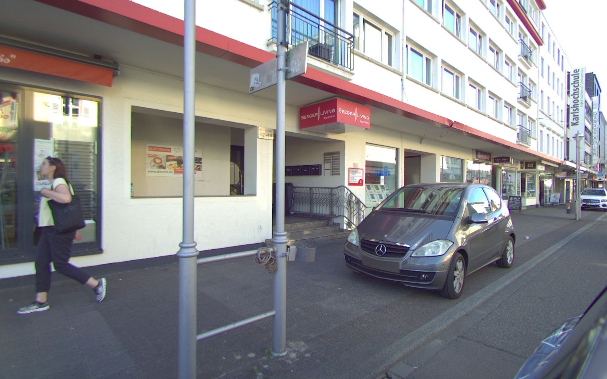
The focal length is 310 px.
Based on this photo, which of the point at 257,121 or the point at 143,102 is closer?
the point at 143,102

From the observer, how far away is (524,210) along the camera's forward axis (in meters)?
19.6

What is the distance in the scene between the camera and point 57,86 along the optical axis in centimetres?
458

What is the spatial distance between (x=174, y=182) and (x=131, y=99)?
280 cm

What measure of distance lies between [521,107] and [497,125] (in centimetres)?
589

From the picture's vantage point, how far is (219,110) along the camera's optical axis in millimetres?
6318

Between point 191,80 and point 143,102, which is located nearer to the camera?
point 191,80

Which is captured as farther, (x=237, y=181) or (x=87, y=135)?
(x=237, y=181)

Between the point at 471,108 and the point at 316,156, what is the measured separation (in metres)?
10.0

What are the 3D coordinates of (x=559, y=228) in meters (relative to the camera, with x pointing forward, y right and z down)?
(11.79, 9.78, 1.53)

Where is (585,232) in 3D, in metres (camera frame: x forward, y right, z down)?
(10.97, 10.01, 1.58)

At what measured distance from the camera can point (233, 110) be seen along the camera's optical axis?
6.58 meters

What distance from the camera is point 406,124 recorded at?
10.0 m

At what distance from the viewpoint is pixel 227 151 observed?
8.70 metres

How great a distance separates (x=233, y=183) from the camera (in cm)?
896

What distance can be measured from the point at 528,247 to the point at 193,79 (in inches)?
349

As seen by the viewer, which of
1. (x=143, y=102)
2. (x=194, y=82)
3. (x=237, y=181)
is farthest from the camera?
(x=237, y=181)

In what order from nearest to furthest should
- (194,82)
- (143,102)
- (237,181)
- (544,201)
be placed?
(194,82), (143,102), (237,181), (544,201)

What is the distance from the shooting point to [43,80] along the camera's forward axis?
4.49 meters

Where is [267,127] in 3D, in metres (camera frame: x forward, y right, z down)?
(7.09, -0.71, -1.26)

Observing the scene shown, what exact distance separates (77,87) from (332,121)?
455 cm

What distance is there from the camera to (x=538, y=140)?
2497 cm

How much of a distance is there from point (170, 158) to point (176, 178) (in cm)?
50
